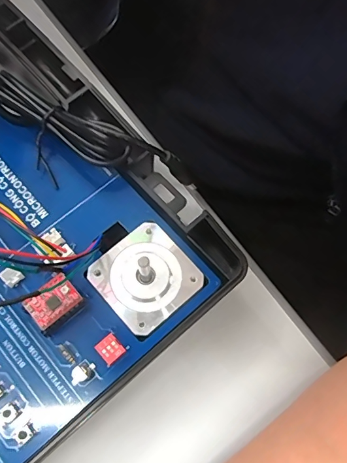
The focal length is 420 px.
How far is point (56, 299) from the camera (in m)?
0.17
